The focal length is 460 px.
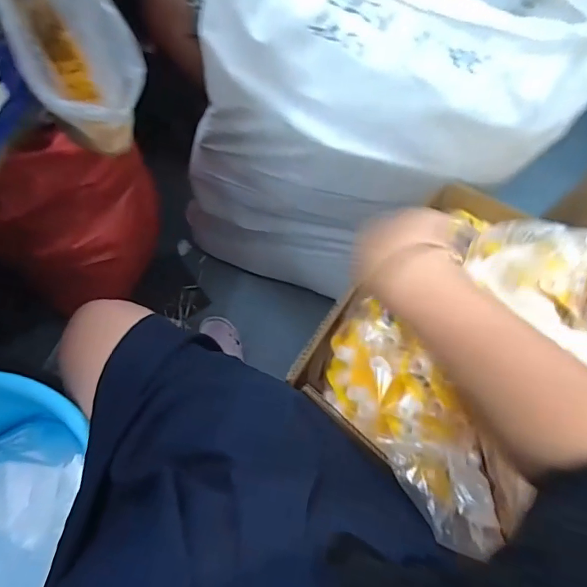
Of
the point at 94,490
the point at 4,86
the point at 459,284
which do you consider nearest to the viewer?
the point at 459,284

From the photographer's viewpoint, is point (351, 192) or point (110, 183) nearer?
point (351, 192)

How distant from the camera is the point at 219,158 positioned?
827 millimetres

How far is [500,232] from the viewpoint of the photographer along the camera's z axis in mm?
546

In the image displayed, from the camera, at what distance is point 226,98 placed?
0.70 meters

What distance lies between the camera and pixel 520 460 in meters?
0.34

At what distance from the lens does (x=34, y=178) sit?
70.2 centimetres

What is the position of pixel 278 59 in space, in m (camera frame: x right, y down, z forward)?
(-0.022, -0.305, 0.608)

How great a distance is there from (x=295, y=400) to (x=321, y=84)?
403 millimetres

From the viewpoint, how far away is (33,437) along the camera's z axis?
73.7 cm

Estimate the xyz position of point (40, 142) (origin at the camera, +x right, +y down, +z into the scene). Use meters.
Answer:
(-0.384, -0.228, 0.665)

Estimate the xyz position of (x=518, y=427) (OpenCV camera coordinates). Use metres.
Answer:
(0.158, 0.096, 0.336)

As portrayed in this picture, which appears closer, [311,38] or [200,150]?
[311,38]

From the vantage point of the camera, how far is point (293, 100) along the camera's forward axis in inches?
24.97

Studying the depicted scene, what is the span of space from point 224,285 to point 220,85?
561 millimetres

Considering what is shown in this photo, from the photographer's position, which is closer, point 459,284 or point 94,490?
point 459,284

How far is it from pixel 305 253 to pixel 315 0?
21.39 inches

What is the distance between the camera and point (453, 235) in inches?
26.29

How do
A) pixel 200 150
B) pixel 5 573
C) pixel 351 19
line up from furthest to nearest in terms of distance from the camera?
pixel 200 150
pixel 5 573
pixel 351 19

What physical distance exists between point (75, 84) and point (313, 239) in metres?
0.62

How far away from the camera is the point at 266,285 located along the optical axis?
1.17 metres

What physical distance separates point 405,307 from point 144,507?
0.29m

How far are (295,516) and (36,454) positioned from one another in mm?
592
